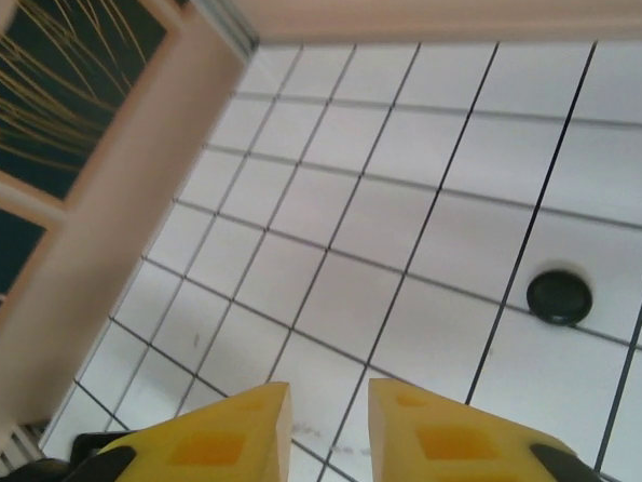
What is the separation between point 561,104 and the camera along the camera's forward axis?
437mm

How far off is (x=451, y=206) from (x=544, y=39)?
22.3cm

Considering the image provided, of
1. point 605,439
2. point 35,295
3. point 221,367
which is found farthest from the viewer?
point 35,295

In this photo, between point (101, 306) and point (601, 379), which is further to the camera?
point (101, 306)

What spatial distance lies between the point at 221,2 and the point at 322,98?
274mm

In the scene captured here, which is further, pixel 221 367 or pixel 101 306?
pixel 101 306

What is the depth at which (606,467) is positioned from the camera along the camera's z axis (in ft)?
1.017

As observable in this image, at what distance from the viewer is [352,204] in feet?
1.670

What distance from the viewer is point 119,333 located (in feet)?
2.002

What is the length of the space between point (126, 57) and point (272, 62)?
0.722 ft

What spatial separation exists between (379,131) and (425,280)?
0.679 ft

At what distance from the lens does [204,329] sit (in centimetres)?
53.9

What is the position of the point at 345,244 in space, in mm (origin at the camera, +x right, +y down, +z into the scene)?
(28, 4, 491)

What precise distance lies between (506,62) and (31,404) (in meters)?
0.808

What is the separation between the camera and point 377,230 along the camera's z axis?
0.479m

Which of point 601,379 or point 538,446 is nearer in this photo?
point 538,446

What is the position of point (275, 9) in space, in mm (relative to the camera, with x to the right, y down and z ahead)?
(-73, -371, 681)

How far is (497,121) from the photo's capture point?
0.462 m

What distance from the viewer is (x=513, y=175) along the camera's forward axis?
1.414ft

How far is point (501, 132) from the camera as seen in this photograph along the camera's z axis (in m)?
0.456

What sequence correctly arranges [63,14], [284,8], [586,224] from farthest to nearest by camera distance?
[284,8] > [63,14] > [586,224]

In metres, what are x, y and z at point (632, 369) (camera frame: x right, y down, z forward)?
(0.241, 0.099, 0.326)

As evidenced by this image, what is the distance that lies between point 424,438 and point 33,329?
2.312ft
